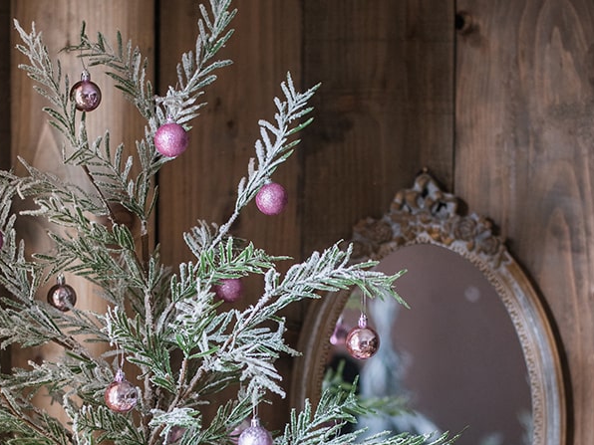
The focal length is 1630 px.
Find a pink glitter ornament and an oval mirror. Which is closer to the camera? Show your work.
Pink glitter ornament: at (362, 339), depth: about 130.3 cm
Oval mirror: at (442, 387), depth: about 163.0 cm
Compare the depths: 130.3 < 163.0
Closer: pink glitter ornament
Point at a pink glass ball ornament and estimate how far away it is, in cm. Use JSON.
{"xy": [255, 442], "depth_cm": 124.8}
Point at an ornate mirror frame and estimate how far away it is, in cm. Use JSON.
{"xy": [542, 374], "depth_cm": 164.4}
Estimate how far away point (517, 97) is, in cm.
164.9
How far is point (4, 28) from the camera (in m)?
1.573
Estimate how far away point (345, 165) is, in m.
1.630
